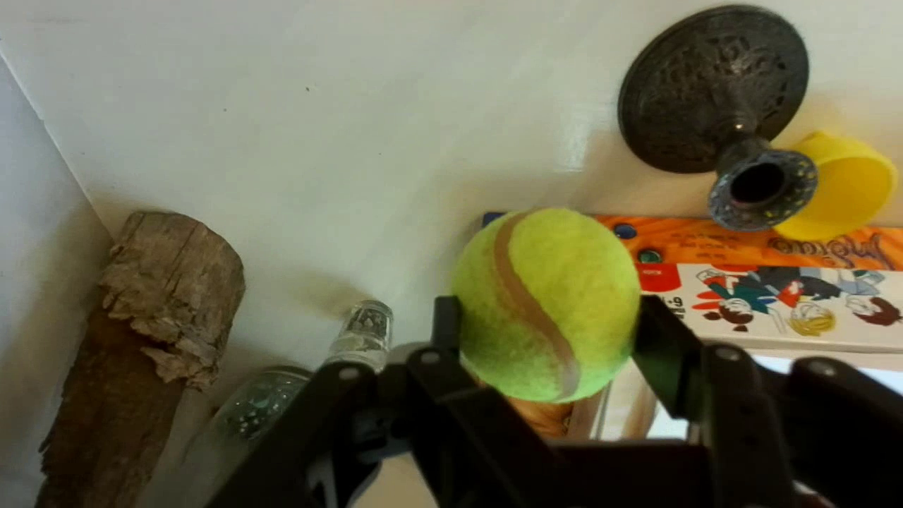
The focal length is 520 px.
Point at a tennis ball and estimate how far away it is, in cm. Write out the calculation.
Position in the image: (547, 281)
Edge pixels: (536, 210), (560, 401)
Apparent span = √((560 − 536)² + (401 − 210)²) = 193 px
True span ≈ 5.8 cm
Distance from the camera = focal length × true span / apparent span = 520 × 5.8 / 193 = 15.6 cm
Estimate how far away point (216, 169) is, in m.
0.34
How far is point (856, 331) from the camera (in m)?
0.25
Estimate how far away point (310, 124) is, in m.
0.31
